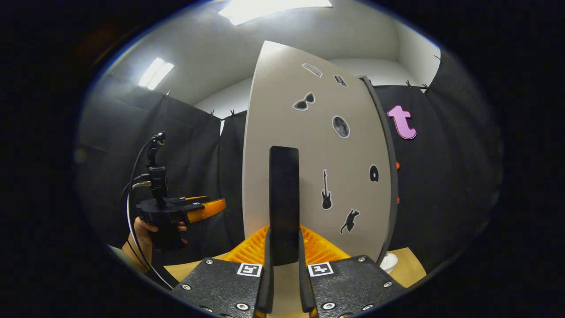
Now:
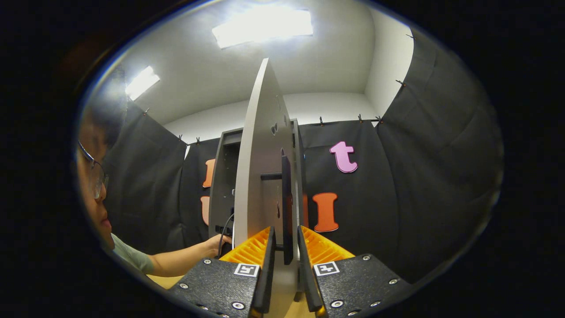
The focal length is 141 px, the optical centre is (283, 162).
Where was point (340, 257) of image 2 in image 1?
on the gripper
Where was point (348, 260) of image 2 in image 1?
on the gripper
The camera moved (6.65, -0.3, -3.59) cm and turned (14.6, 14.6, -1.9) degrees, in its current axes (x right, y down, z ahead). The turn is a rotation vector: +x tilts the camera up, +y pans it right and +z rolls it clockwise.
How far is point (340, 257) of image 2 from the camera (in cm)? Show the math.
Same point in image 1: it moves with the camera, so can't triangulate
Estimated depth: about 7.0 cm
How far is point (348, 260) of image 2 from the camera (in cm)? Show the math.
Same point in image 1: it moves with the camera, so can't triangulate
Estimated depth: about 6.2 cm
